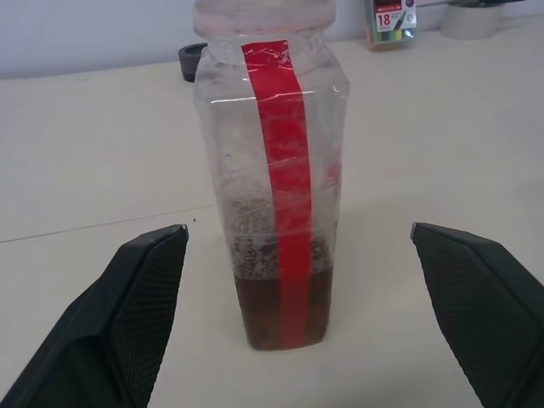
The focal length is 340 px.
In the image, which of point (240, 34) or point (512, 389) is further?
point (240, 34)

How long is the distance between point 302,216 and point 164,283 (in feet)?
0.172

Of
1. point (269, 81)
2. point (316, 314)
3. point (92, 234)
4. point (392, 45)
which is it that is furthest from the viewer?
point (392, 45)

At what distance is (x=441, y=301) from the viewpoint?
0.286 ft

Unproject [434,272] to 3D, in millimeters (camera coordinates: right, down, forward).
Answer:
(43, 18, 90)

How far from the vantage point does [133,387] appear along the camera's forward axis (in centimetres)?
6.4

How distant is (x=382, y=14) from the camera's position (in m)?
0.511

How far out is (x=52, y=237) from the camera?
24.0 centimetres

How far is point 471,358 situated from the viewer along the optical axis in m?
0.074

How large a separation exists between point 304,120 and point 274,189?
0.025 m

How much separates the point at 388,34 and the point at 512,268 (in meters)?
0.552

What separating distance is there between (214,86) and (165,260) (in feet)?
0.173

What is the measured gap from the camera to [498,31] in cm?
59.7

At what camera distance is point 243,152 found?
0.104 meters

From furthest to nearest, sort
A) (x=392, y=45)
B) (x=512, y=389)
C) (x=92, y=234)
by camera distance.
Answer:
(x=392, y=45), (x=92, y=234), (x=512, y=389)

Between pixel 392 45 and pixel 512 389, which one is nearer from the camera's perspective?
pixel 512 389

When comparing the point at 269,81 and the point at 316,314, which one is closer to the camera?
the point at 269,81

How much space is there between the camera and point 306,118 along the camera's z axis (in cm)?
9.7

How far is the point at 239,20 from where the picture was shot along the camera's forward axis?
0.311 ft

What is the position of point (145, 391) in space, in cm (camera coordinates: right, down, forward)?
(-2.7, 3.9, 6.9)

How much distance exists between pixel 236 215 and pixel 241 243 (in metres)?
0.012

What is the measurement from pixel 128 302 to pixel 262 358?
114 mm

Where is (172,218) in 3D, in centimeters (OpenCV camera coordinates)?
(-7.5, 0.9, 24.5)
